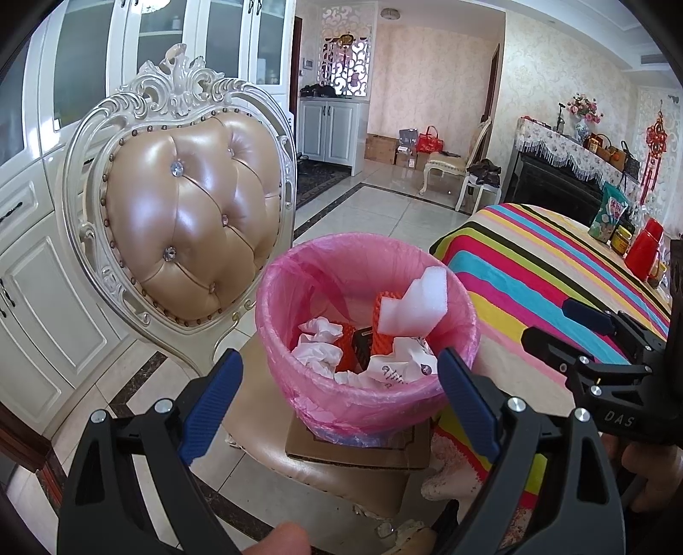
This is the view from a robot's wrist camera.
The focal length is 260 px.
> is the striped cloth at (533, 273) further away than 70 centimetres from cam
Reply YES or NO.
NO
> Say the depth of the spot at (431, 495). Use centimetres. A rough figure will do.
27
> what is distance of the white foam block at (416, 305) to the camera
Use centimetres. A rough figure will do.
28
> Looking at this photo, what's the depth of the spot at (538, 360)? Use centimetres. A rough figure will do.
25
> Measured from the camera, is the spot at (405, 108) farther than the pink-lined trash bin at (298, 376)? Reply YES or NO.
YES
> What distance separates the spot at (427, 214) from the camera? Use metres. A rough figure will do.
2.39
